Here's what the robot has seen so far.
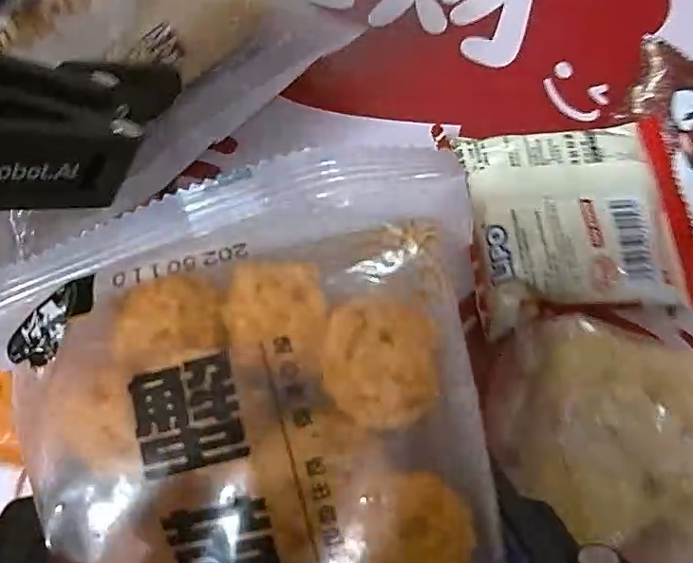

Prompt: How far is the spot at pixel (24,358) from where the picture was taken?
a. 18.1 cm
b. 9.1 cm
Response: b

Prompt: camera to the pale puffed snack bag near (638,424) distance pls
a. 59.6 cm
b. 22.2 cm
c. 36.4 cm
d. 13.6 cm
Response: d

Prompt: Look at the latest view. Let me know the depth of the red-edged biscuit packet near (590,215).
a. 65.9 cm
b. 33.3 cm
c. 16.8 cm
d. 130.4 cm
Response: c

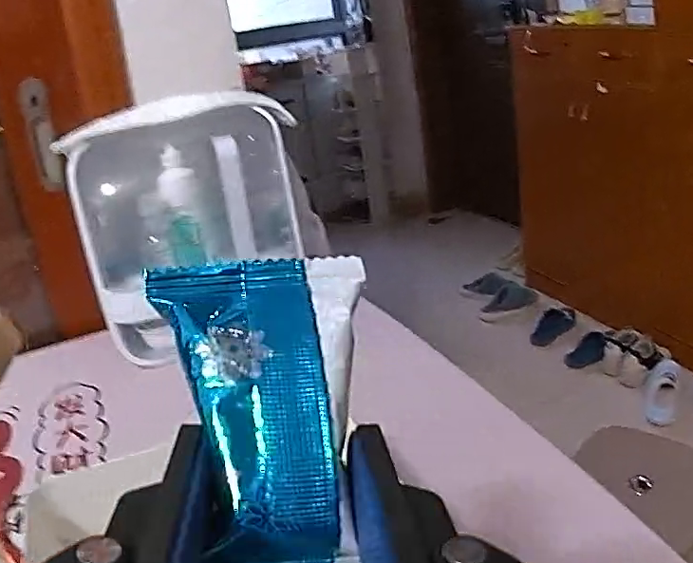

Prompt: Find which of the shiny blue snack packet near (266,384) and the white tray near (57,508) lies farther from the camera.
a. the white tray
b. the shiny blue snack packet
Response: a

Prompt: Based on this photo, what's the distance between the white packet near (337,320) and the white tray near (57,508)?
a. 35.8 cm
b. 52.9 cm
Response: a

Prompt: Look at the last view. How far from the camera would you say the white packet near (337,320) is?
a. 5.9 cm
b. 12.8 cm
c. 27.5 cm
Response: b

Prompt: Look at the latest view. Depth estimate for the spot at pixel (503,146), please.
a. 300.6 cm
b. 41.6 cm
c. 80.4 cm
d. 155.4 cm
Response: a

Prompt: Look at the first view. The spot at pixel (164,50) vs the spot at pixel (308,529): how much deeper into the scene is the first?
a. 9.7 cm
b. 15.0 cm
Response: a

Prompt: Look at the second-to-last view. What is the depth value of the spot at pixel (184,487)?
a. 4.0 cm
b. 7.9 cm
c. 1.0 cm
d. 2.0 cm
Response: b

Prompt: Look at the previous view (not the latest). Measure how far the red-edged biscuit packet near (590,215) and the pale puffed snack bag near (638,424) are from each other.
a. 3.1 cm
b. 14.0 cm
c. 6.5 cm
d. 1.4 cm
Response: c

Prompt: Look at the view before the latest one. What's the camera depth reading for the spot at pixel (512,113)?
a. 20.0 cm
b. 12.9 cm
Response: a

